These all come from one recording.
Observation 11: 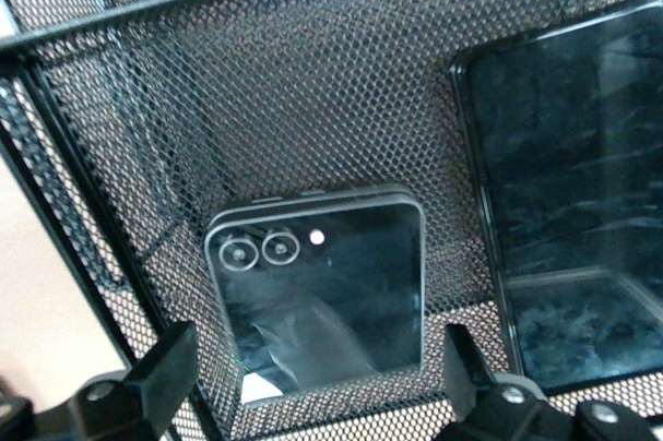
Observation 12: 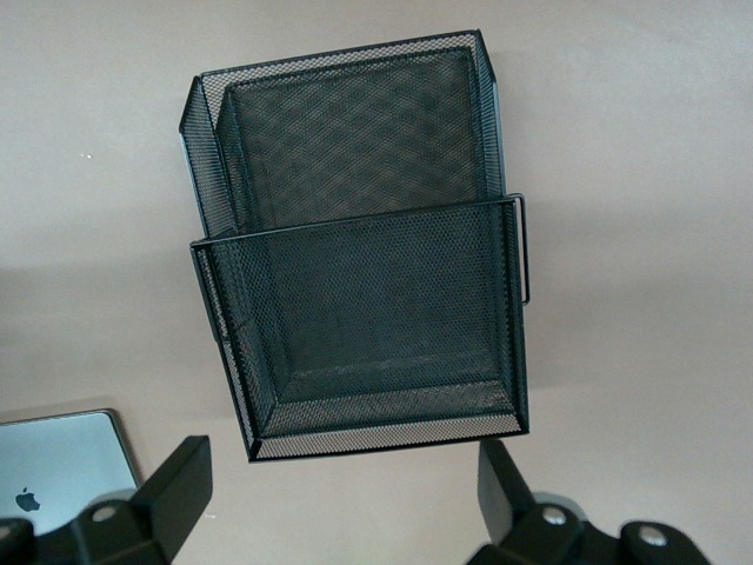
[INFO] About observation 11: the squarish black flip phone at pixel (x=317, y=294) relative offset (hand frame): 0.002 meters to the left, 0.017 meters up, 0.001 meters back
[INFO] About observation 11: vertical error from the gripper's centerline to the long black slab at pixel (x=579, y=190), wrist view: 0.057 meters up
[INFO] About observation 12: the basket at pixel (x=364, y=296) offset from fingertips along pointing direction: 0.350 meters
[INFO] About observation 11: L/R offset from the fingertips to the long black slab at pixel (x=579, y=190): 0.093 meters to the right
